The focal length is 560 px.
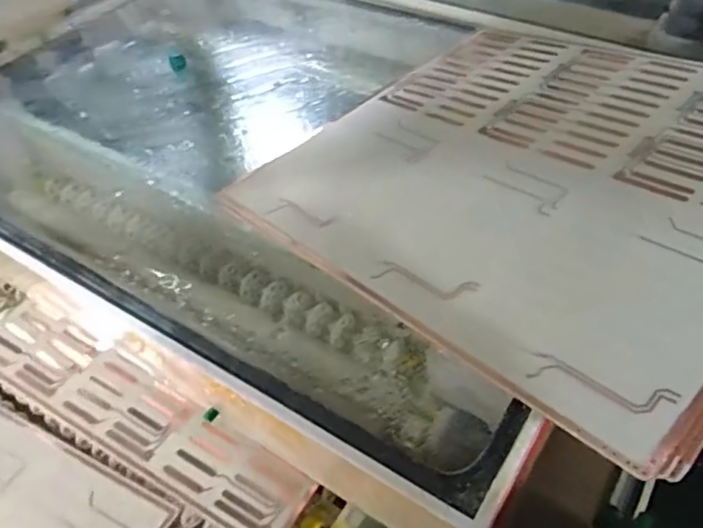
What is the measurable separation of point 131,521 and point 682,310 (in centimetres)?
52.2

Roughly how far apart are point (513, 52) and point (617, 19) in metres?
0.31

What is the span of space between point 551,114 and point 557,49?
0.14 metres

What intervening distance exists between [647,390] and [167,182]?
0.54m

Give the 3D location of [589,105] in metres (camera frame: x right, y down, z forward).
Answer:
(0.247, -0.165, 0.550)

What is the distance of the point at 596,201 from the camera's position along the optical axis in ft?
1.46

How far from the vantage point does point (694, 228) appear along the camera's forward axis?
0.39 metres

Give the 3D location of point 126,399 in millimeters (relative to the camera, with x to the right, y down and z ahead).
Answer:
(-255, 157, 704)

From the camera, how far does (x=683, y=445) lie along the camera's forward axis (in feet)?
0.95

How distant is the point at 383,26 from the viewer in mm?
873

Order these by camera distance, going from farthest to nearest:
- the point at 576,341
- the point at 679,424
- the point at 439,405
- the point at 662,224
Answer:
1. the point at 439,405
2. the point at 662,224
3. the point at 576,341
4. the point at 679,424

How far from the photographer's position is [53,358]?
2.490ft

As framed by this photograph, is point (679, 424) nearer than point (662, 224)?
Yes

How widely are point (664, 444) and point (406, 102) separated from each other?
1.553ft

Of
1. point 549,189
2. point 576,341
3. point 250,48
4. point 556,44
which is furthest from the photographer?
point 250,48

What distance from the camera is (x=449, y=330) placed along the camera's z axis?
396mm

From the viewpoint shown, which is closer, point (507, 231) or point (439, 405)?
point (507, 231)

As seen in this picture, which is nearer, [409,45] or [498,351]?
[498,351]

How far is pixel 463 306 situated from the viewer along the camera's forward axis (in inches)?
16.09

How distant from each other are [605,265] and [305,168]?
336 millimetres

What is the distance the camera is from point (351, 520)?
0.50 meters

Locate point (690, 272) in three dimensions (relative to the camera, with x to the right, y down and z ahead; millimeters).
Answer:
(240, 6, 365)

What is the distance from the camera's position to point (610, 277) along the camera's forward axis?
1.254 feet
